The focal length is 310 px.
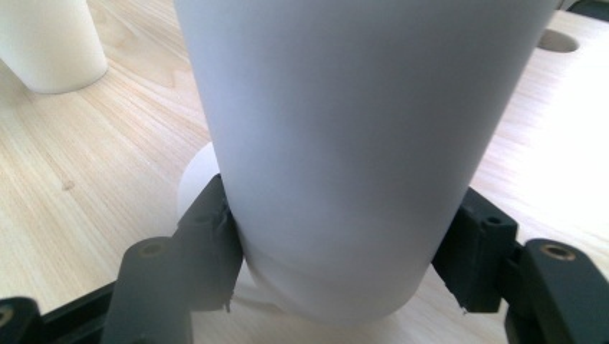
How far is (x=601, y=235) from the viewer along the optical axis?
154 millimetres

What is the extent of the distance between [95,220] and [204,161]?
0.196ft

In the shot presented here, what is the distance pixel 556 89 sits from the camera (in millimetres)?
240

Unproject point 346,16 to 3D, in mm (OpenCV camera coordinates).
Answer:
(5, -17, 35)

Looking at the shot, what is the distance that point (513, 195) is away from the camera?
0.17m

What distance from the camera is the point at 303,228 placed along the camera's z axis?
6.1 cm

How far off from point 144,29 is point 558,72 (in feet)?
1.18

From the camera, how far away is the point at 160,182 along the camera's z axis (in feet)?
0.54

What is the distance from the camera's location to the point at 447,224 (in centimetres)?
6.9

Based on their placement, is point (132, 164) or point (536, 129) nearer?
point (132, 164)

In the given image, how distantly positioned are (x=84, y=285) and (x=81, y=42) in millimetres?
163

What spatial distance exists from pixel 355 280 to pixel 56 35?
9.13 inches

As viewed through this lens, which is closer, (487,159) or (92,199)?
(92,199)

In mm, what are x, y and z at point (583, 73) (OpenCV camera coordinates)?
(232, -81, 258)

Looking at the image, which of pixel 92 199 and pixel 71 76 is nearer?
pixel 92 199

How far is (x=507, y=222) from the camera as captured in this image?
0.226 ft

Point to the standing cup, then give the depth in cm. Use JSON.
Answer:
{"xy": [49, 43], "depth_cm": 19.2}

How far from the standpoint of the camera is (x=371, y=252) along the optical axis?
63mm
